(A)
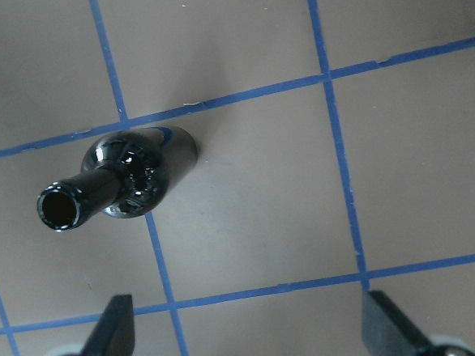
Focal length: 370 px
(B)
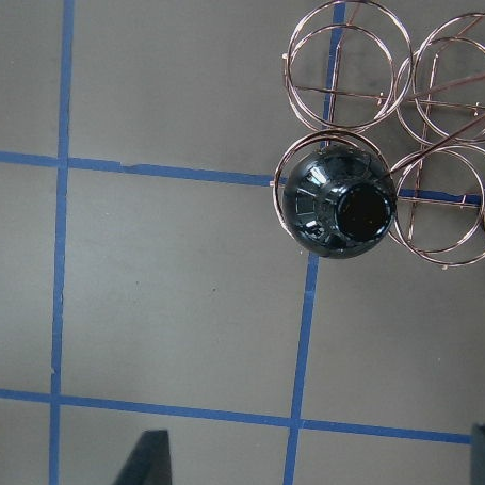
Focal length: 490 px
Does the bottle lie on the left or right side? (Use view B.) Right.
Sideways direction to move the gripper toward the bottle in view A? Left.
